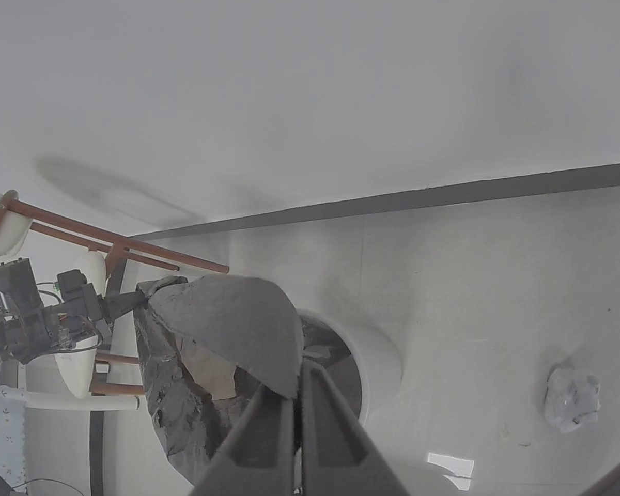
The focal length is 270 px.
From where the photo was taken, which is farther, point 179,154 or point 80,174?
point 80,174

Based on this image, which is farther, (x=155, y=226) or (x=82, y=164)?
(x=155, y=226)

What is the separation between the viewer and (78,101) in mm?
284

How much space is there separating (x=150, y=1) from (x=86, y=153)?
1.456 feet

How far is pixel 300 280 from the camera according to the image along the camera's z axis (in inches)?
27.80

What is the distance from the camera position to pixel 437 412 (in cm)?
44.5

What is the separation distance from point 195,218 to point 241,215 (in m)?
0.21

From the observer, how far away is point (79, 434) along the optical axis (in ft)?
3.43

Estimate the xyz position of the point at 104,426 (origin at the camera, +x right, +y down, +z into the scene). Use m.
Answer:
(-1.184, 1.087, 1.153)

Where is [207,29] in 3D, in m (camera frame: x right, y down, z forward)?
(-0.097, -0.211, 0.199)

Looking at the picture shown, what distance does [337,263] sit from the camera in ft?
2.16

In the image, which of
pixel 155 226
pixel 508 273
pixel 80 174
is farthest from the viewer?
pixel 155 226

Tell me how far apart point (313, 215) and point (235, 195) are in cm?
20.7

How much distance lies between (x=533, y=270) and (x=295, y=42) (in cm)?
53.2

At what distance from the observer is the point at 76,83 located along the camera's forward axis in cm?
24.8

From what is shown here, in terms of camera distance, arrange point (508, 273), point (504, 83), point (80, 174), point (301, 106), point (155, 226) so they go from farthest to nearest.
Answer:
point (155, 226) > point (80, 174) > point (508, 273) > point (301, 106) > point (504, 83)

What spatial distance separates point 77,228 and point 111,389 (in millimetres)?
404

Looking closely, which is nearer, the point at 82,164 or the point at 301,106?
the point at 301,106

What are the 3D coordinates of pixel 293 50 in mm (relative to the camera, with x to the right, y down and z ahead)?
(-14, -197, 225)

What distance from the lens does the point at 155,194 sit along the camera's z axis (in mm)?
670

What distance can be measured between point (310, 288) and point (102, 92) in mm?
595

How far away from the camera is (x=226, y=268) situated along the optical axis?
86.9cm

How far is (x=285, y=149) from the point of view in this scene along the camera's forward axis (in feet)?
1.35
